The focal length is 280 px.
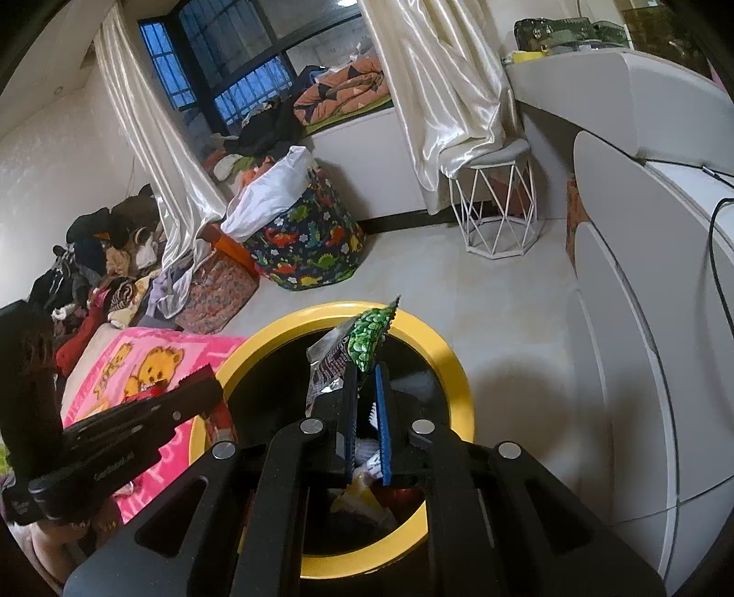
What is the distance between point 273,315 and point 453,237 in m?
0.94

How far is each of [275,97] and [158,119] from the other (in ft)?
2.58

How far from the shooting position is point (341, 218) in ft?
4.11

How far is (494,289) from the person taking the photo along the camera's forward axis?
941 millimetres

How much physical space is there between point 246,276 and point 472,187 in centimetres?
130.9

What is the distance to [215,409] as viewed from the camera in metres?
0.15

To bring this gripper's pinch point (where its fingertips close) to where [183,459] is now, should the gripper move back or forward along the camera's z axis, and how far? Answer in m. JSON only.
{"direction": "forward", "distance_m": 0.127}

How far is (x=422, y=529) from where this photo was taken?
129mm

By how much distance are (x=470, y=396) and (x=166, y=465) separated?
0.37m

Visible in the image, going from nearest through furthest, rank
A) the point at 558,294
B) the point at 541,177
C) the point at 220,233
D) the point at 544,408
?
the point at 544,408 < the point at 558,294 < the point at 541,177 < the point at 220,233

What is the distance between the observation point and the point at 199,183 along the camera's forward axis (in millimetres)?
1427

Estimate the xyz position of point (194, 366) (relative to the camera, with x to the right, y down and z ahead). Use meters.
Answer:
(-0.272, 0.103, 0.380)

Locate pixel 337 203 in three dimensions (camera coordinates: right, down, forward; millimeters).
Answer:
(-129, -455, 1253)

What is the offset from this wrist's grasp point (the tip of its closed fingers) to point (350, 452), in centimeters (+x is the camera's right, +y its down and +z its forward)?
(-0.5, 0.7, -5.6)

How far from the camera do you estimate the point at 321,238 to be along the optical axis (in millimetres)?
1174

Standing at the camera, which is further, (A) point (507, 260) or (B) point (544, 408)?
(A) point (507, 260)

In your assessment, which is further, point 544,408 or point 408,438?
point 544,408

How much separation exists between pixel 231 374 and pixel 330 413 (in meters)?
0.24

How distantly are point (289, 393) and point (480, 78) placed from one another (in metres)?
1.04

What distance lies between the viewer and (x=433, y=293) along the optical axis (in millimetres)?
1051

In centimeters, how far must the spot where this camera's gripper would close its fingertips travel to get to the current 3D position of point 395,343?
15.3

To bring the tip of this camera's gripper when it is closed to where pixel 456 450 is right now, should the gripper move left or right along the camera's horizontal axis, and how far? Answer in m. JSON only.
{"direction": "right", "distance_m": 0.024}

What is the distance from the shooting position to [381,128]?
1.09m

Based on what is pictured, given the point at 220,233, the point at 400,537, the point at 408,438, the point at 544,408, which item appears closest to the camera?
the point at 408,438

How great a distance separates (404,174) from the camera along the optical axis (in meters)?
1.23

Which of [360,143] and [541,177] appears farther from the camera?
[360,143]

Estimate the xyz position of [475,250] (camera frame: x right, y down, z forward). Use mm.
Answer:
(464, -215, 1110)
